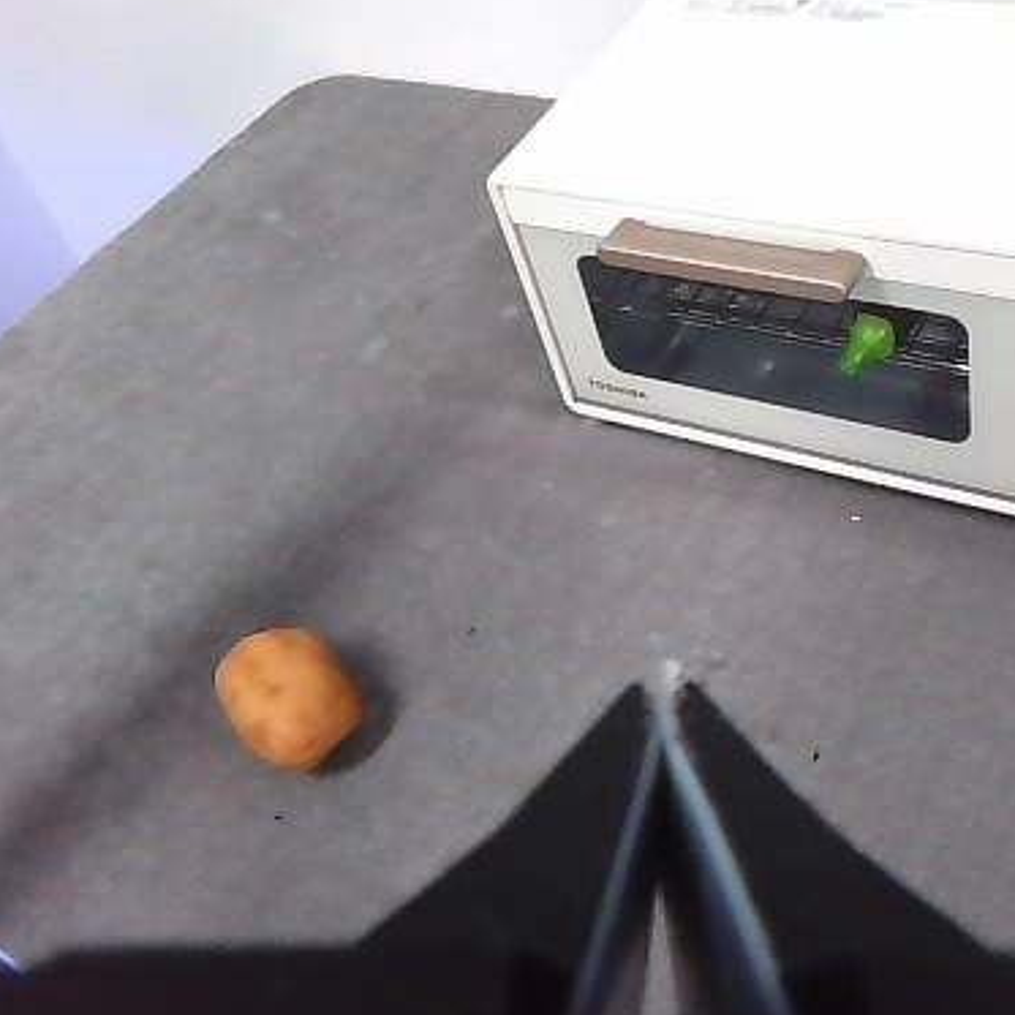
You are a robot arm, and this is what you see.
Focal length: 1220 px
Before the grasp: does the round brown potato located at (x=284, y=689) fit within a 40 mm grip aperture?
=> no
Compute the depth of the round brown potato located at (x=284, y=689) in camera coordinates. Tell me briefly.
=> The round brown potato located at (x=284, y=689) lies at roughly 62.8 cm from the camera.
